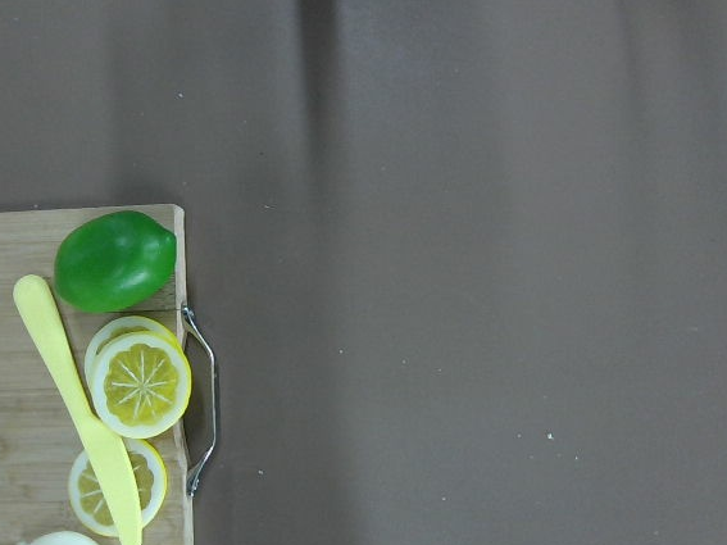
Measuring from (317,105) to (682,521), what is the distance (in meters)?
0.335

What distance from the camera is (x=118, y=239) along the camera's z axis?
1.029ft

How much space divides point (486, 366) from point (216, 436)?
0.559ft

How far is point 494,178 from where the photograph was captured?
36.9cm

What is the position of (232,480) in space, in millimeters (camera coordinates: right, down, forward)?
(-81, 128, 365)

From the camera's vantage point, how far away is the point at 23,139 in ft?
1.241

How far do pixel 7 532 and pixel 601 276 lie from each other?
39.2 cm

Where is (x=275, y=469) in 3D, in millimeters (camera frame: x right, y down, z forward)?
(-54, 121, 365)

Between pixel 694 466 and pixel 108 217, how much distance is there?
0.368 meters

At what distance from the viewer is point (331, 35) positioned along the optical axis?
376 millimetres

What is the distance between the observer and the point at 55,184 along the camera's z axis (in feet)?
1.235

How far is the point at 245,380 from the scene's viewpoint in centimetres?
36.8

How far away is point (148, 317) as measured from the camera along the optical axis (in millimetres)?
354

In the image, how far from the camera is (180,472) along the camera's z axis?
0.352m

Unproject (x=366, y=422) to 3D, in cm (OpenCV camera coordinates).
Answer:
(0.2, 9.2, 36.5)

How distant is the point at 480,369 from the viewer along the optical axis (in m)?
0.364

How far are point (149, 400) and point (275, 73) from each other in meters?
0.214

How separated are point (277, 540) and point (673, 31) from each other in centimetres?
39.8
